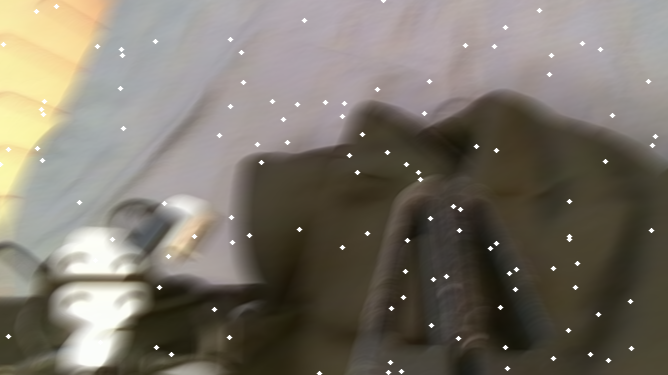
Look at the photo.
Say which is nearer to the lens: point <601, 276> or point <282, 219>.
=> Point <601, 276>.
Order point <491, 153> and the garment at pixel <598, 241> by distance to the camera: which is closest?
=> The garment at pixel <598, 241>.
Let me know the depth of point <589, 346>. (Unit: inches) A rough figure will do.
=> About 11 inches.
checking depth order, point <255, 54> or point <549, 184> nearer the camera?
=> Point <549, 184>.
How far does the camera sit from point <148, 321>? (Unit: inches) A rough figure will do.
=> About 13 inches.
